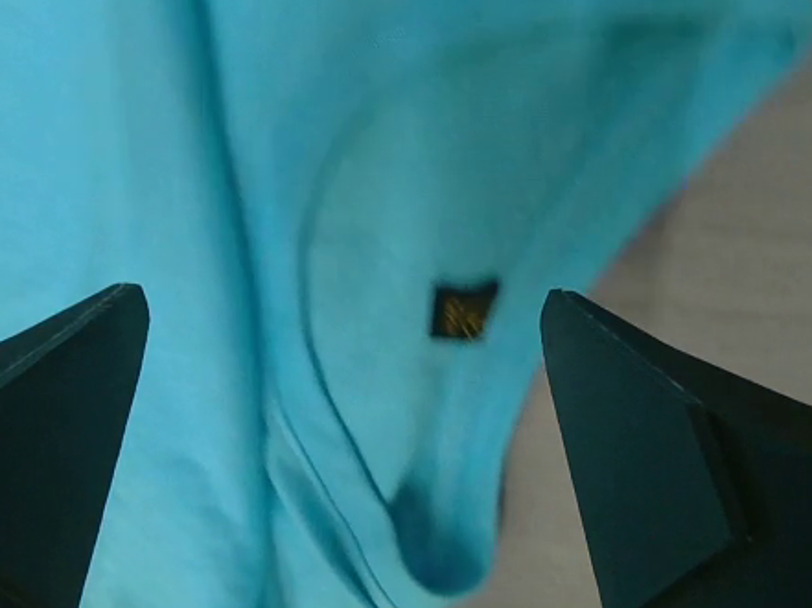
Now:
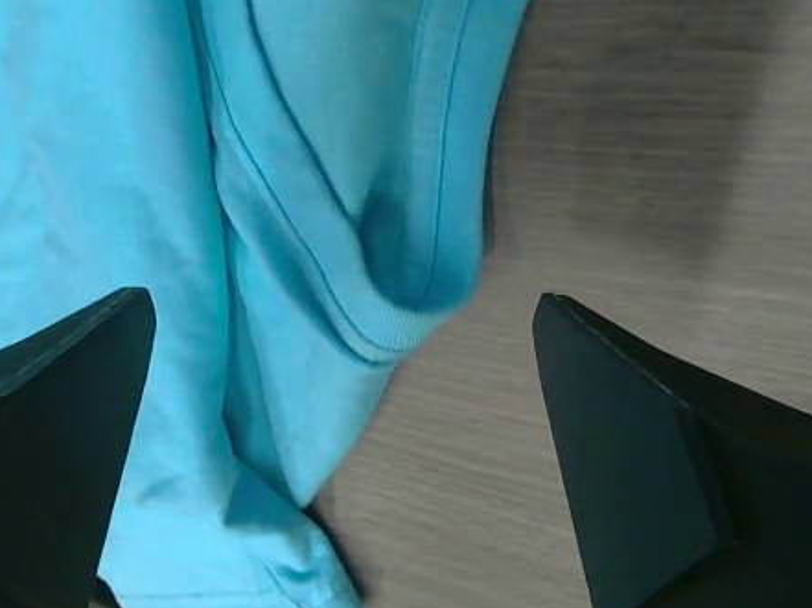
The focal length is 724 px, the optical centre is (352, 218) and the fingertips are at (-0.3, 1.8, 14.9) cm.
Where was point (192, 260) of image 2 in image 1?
[240, 525]
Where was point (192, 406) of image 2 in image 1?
out of view
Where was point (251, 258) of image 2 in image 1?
[292, 523]
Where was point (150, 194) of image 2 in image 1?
[205, 468]
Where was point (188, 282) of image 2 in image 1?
[236, 544]
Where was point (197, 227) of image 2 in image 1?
[246, 497]
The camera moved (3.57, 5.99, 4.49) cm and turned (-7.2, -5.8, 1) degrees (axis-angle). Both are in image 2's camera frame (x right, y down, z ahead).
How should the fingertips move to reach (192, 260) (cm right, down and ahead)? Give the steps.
In image 1: (240, 525)
Lens distortion: small
Corrected for the turn = (240, 525) rotated by (7.2, 5.8, -1) degrees = (322, 421)
Disparity in y = 421 − 260 = 161 px
Pixels from centre = 421 − 218 = 203 px
Depth = (focal length × move down − pixels from centre × move ahead) ÷ disparity = (724 × 5.99 − 203 × 4.49) ÷ 161 = (4336.76 − 911.47) ÷ 161 = 3425.29 ÷ 161 = 21.3 cm
Right of the camera = (x − centre x) × depth ÷ focal length = (192 − 352) × 21.3 ÷ 724 = -4.7 cm
Down from the camera = (y − centre y) × depth ÷ focal length = (260 − 218) × 21.3 ÷ 724 = 1.2 cm
Offset = (right, down, depth) − fingertips = (-4.7, 1.2, 21.3) − (-0.3, 1.8, 14.9) = (-4.4, -0.6, 6.4) cm
Would closing now pinch that exact spot? no
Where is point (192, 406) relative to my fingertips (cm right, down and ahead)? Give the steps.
In image 1: out of view, so can't triangulate
Depth by eye ≈ 22.3 cm
Right of the camera = (x − centre x) × depth ÷ focal length = (192 − 352) × 22.3 ÷ 724 = -4.9 cm
Down from the camera = (y − centre y) × depth ÷ focal length = (406 − 218) × 22.3 ÷ 724 = 5.8 cm
Offset = (right, down, depth) − fingertips = (-4.9, 5.8, 22.3) − (-0.3, 1.8, 14.9) = (-4.6, 4.0, 7.4) cm
Would closing now pinch that exact spot? no
